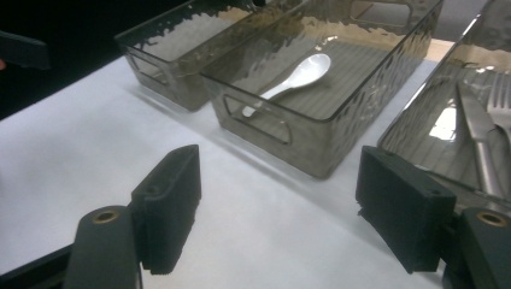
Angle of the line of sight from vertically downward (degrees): 43
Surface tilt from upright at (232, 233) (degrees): 90
